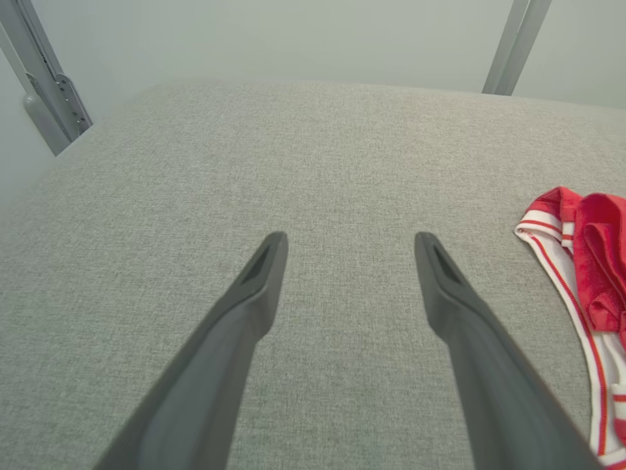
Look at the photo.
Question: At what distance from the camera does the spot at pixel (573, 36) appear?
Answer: 578 mm.

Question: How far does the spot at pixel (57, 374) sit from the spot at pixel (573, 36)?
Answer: Around 920 mm.

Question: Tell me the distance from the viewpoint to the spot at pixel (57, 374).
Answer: I'd estimate 171 mm.

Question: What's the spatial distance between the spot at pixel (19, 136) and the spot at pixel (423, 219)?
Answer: 766 mm

